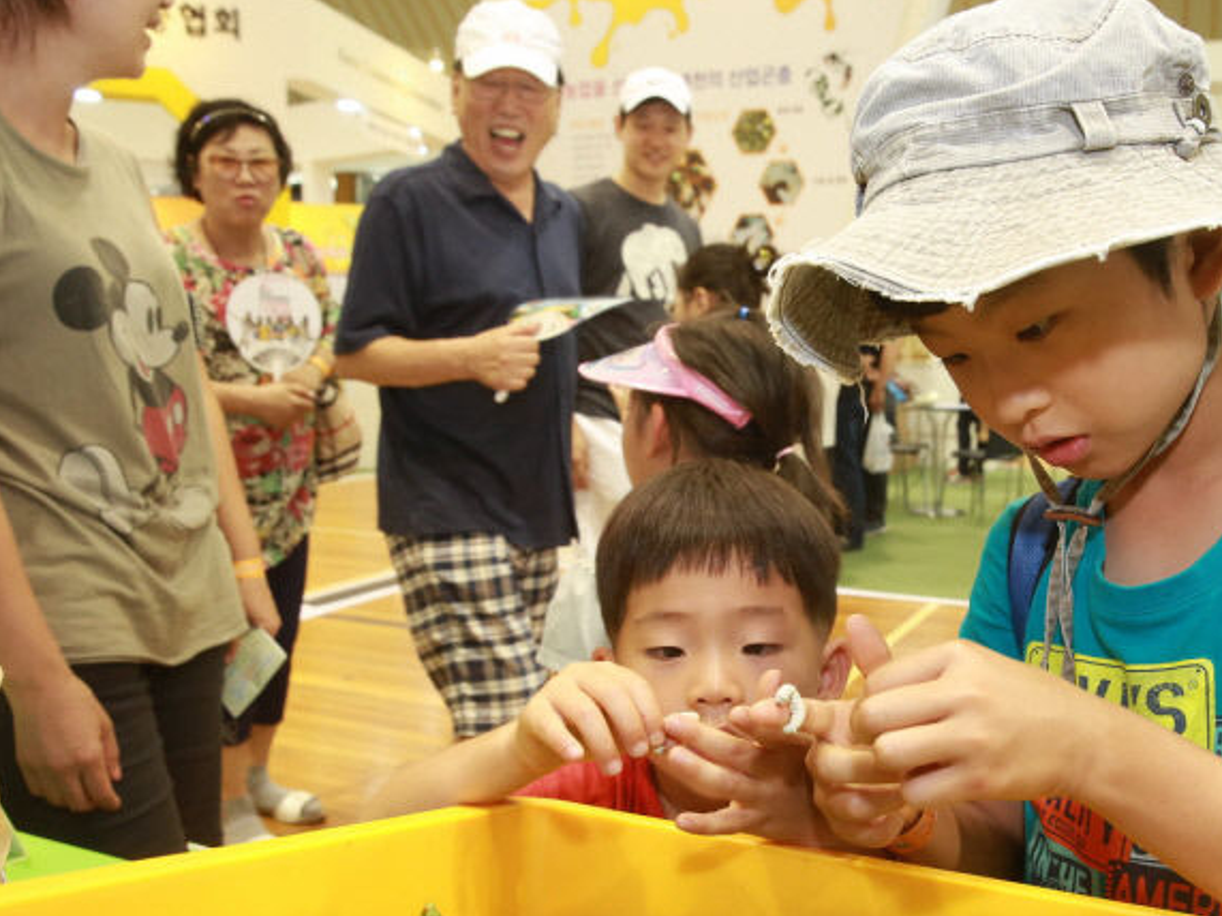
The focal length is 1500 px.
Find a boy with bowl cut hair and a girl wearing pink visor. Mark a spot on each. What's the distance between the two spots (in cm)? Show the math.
Boy with bowl cut hair: at (675, 668), depth: about 113.9 cm
Girl wearing pink visor: at (700, 420), depth: about 158.5 cm
Difference across the image: about 23.3 cm
Depth difference = 158.5 - 113.9 = 44.6 cm
Total distance = sqrt(difference across the image^2 + depth difference^2) = sqrt(23.3^2 + 44.6^2) = 50.3 cm
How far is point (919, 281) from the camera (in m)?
0.86
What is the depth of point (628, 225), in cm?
226.6
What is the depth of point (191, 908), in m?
0.86
